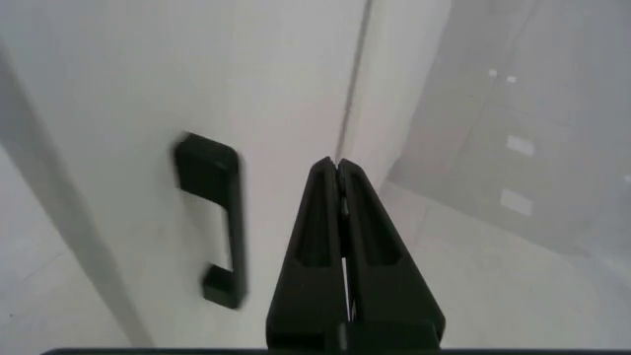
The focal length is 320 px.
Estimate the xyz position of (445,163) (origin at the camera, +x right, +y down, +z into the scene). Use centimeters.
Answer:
(42.7, -5.5, 106.8)

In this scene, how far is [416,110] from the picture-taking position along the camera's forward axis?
1.021 metres

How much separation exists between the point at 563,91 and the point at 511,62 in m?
0.147

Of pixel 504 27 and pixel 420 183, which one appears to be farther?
pixel 420 183

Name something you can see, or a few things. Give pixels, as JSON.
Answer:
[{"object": "handle", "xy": [236, 227]}]

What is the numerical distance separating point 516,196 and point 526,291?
307mm

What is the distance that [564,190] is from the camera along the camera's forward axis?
938 mm

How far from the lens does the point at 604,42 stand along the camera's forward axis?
2.395ft

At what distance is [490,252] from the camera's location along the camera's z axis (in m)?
0.932

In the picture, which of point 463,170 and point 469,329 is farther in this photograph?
point 463,170

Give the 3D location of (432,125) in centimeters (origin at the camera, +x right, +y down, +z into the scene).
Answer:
(36.8, -17.1, 102.1)

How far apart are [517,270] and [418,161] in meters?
0.438

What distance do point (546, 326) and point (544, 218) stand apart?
374 mm

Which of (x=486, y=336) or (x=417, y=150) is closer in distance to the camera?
(x=486, y=336)

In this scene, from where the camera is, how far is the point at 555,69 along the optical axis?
31.31 inches

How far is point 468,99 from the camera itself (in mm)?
924

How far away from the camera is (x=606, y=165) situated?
852mm

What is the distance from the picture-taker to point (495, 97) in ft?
2.911
